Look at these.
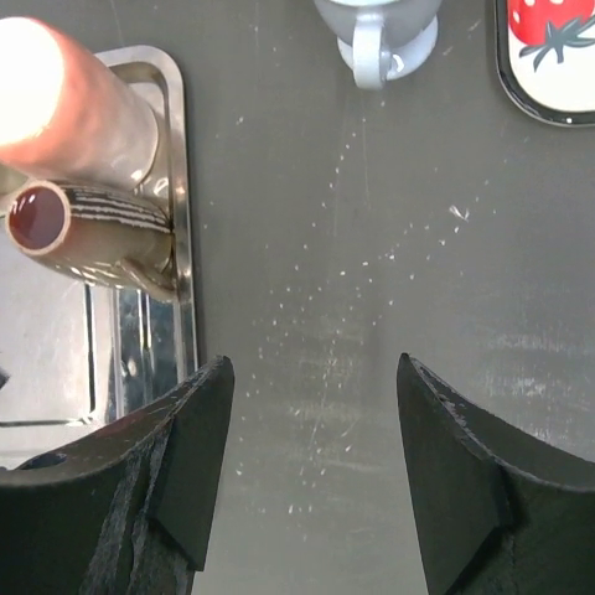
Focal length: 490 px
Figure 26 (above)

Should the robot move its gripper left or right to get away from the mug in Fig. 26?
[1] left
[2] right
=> [2]
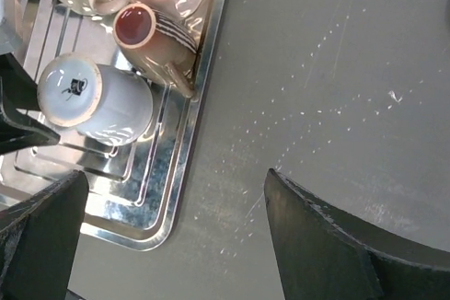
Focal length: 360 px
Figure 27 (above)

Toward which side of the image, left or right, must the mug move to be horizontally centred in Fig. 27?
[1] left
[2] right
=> [2]
